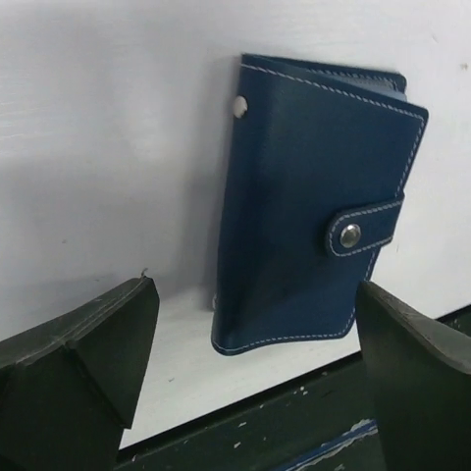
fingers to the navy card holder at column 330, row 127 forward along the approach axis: 1.5 in
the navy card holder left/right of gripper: Right
